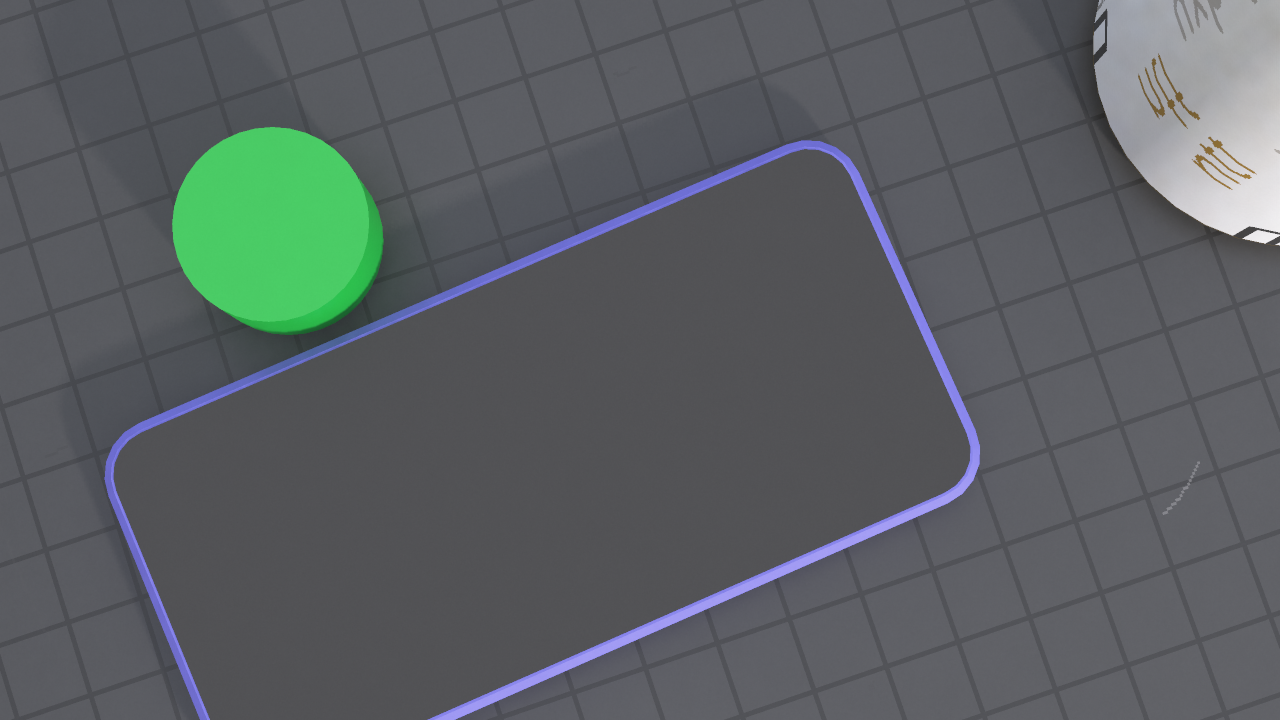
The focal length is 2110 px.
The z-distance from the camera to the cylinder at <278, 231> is 377 mm.
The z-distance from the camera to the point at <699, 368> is 387 mm.
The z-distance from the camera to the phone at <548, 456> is 385 mm.
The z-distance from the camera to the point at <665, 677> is 390 mm.
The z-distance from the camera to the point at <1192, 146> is 361 mm.
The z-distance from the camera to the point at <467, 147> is 399 mm.
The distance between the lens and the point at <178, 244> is 376 mm.
